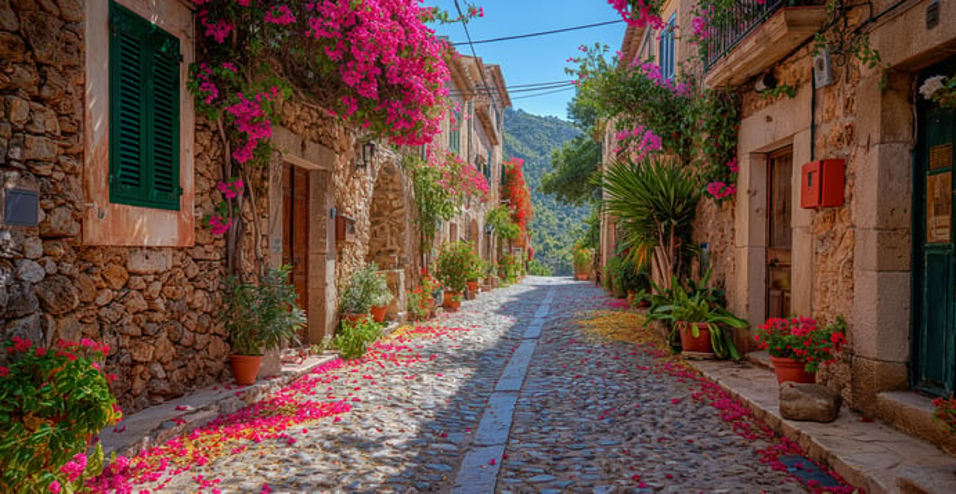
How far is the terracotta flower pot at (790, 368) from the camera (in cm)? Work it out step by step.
Edge pixels: (775, 376), (815, 374)
Real size: about 30.2 cm
Apparent size = sqrt((815 - 775)^2 + (376 - 374)^2) = 40 px
Focal length: about 580 px
Distance = focal length * real size / apparent size = 580 * 30.2 / 40 = 437.9 cm
